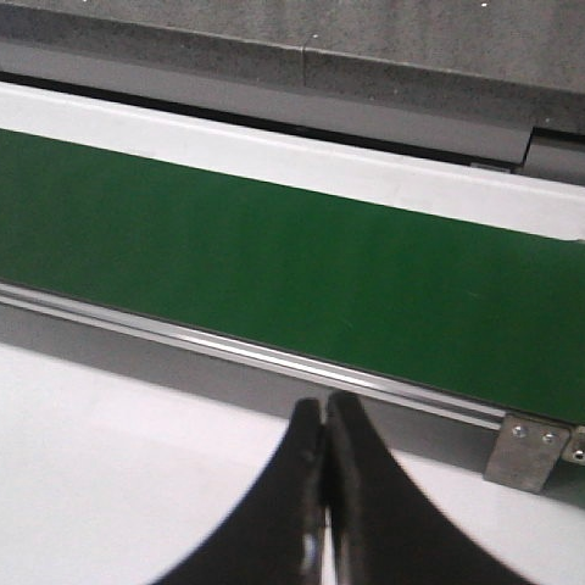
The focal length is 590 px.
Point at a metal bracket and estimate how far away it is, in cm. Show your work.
Pixel: (529, 445)
Edges: (496, 441), (555, 463)
Size in pixels = √((555 - 496)² + (463 - 441)²) = 63 px
Actual size ≈ 3.2 cm
Depth = focal length · actual size / size in pixels = 590 · 3.2 / 63 = 30.0 cm
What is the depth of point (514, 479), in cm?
34.2
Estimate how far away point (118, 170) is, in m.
0.444
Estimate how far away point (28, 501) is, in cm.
34.2
